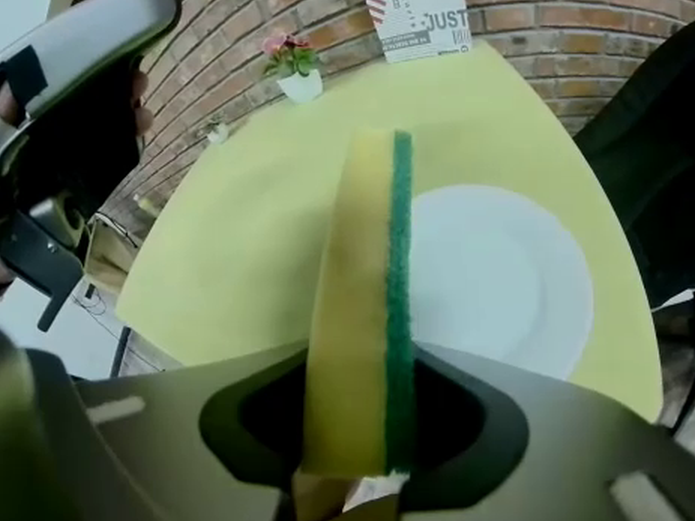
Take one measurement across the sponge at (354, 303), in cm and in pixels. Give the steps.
Real size ≈ 3.7 cm
Edges: (315, 302), (408, 305)
Apparent size = sqrt((408 - 315)^2 + (305 - 302)^2) = 93 px
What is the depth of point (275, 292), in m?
0.194
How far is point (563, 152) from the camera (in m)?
0.162
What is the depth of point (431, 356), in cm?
8.0
